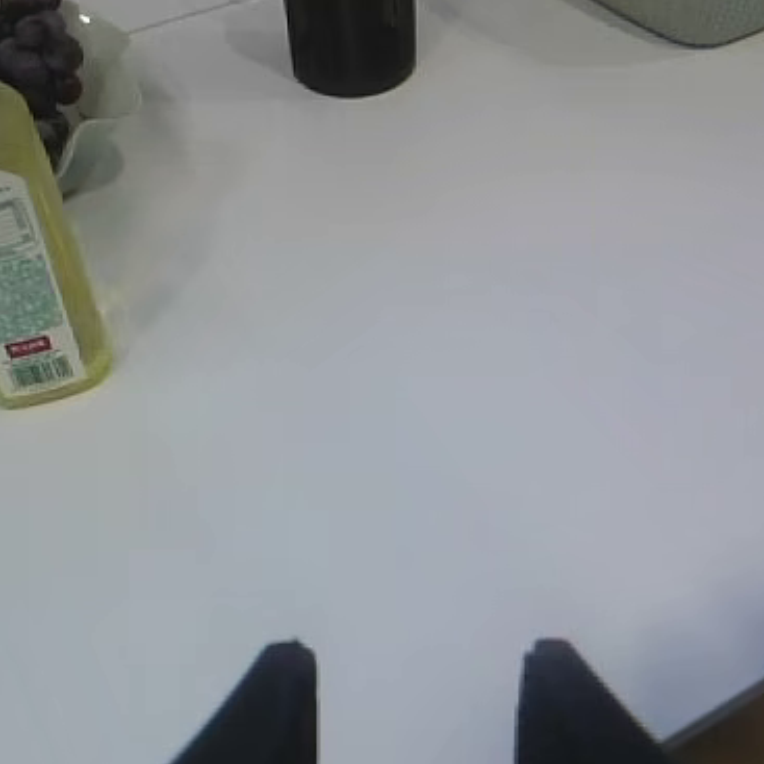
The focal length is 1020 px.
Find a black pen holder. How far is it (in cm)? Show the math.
Pixel: (348, 28)
Edges: (288, 38), (415, 38)
Apparent size = 415 - 288 = 127 px
Actual size ≈ 7.8 cm
Distance = focal length * actual size / apparent size = 1020 * 7.8 / 127 = 62.6 cm
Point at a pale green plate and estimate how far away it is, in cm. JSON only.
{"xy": [115, 107], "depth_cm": 56.1}
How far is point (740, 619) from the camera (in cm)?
39.7
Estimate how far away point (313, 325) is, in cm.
50.7
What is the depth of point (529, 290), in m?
0.52
